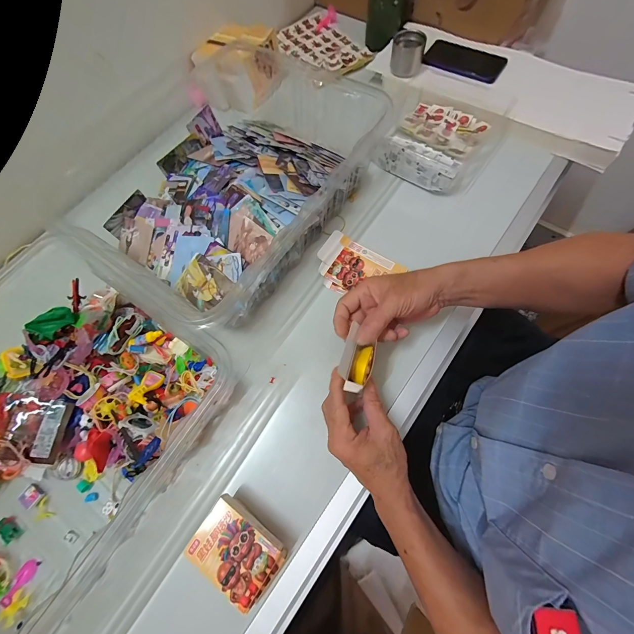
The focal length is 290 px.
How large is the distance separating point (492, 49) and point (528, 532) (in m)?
0.874

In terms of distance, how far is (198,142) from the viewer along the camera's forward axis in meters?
0.533

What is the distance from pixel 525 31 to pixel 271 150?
30.33 inches

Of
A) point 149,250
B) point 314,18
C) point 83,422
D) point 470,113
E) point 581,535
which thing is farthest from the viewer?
point 314,18

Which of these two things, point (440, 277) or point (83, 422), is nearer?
point (440, 277)

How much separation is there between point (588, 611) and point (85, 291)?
615 mm

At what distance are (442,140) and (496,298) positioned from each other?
1.230ft

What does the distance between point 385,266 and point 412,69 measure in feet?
1.484

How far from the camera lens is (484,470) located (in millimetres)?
276

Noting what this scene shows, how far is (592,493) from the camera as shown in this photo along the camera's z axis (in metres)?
0.179

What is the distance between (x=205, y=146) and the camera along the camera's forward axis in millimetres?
543

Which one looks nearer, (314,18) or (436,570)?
(436,570)

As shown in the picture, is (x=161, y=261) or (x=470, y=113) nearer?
(x=161, y=261)

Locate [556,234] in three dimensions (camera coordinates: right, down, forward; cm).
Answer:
(99.8, -34.3, 119.1)

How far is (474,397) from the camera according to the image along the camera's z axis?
404mm

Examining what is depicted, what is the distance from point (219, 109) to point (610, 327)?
777mm

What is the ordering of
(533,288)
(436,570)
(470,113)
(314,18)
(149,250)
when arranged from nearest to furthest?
(436,570) → (533,288) → (149,250) → (470,113) → (314,18)

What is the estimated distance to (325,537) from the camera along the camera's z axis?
0.607 m

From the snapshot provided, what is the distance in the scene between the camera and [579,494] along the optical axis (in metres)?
0.186

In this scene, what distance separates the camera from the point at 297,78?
0.489 meters

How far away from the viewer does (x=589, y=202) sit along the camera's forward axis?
1.042m

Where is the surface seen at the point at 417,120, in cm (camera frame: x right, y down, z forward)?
(20.0, -39.0, 56.7)

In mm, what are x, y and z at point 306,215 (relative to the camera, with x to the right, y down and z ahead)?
(-16, -150, 423)
